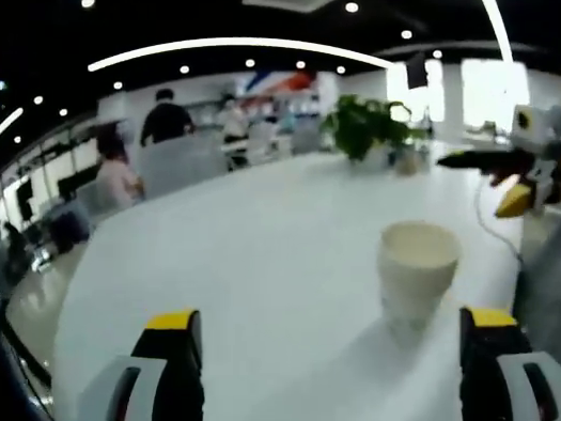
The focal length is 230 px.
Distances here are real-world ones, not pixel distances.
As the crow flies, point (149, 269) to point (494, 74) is 595.3 cm.
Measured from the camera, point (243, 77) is 481.5 cm away.
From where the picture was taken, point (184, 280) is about 35.8 cm away.
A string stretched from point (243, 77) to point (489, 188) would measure 558.9 cm.
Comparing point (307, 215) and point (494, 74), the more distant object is point (494, 74).
